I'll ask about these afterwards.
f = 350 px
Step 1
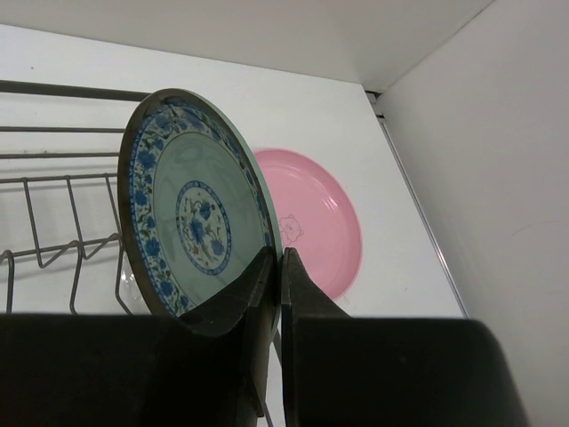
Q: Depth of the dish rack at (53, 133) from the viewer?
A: 324 millimeters
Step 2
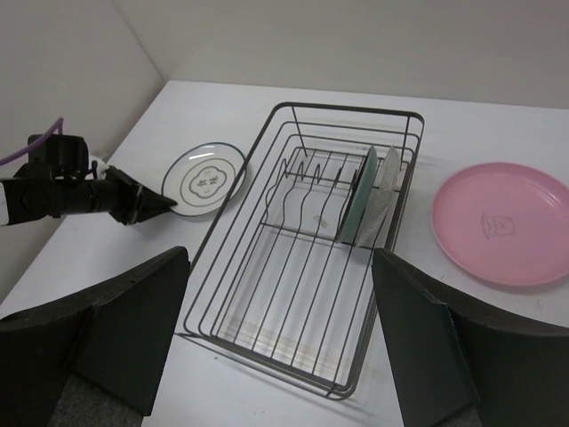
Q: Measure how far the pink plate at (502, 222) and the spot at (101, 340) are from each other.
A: 556 millimeters
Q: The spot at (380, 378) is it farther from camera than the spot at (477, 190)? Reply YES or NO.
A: NO
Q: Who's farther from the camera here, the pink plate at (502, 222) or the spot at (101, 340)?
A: the pink plate at (502, 222)
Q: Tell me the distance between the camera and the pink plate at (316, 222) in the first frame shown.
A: 461 millimeters
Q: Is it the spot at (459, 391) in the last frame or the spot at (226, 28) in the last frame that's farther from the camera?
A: the spot at (226, 28) in the last frame
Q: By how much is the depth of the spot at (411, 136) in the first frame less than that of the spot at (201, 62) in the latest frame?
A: 131 millimeters
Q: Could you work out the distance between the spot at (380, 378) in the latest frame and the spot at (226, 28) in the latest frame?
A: 694 millimeters
